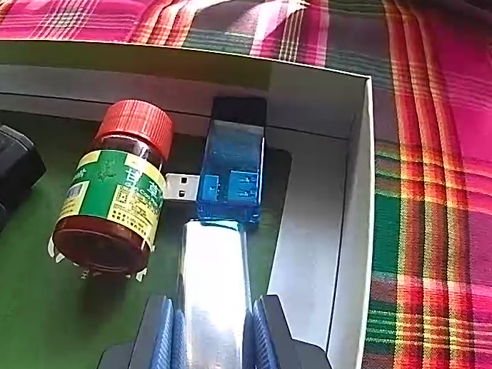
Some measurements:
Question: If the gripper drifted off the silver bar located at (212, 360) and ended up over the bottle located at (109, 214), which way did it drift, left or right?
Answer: left

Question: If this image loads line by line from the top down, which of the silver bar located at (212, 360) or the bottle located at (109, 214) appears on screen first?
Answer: the bottle

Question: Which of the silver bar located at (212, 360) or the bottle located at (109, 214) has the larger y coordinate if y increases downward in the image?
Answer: the silver bar

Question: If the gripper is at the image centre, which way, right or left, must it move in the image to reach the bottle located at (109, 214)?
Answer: left

